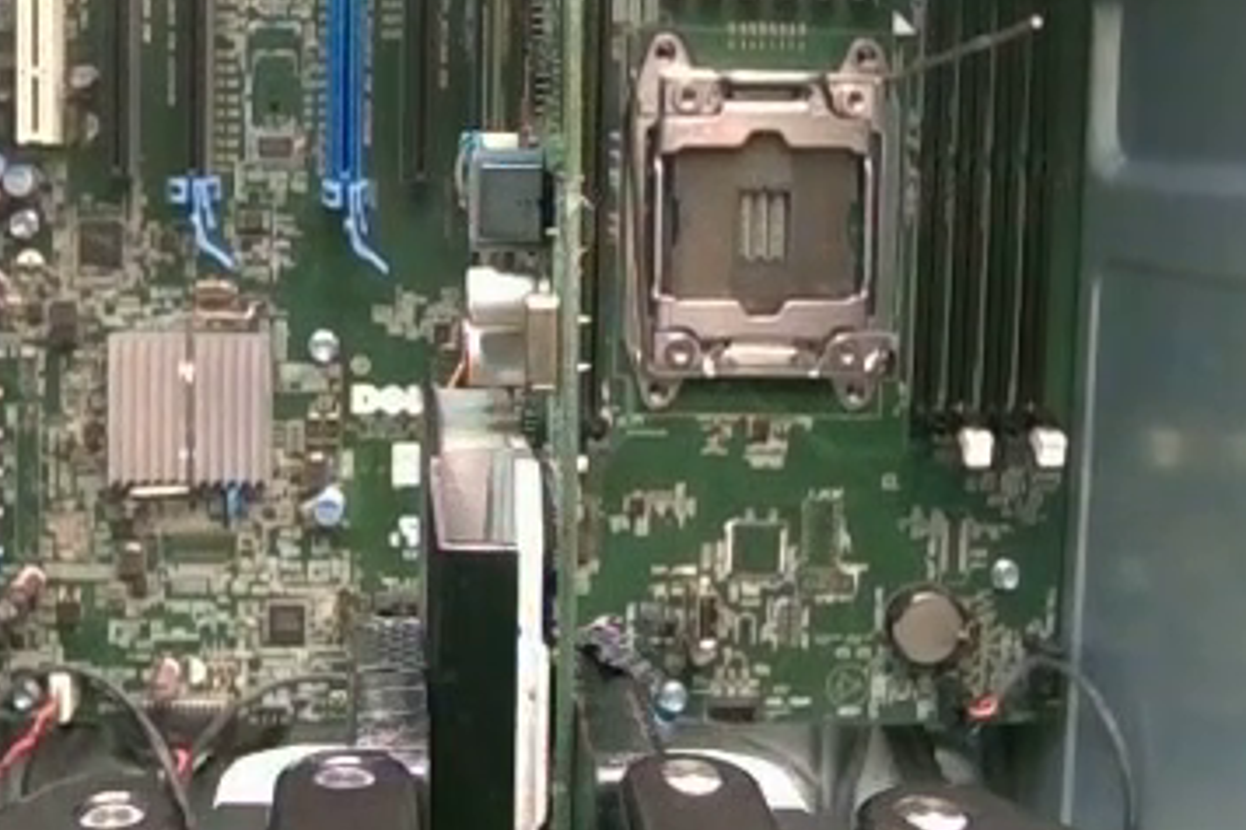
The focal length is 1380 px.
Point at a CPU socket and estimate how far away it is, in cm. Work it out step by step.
Pixel: (761, 187)
Edges: (756, 377), (768, 72)
Apparent size = sqrt((768 - 756)^2 + (377 - 72)^2) = 305 px
Actual size: about 8.4 cm
Distance = focal length * actual size / apparent size = 1380 * 8.4 / 305 = 38.0 cm
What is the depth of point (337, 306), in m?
0.382
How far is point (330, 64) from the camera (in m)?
0.373
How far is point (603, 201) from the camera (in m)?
0.380
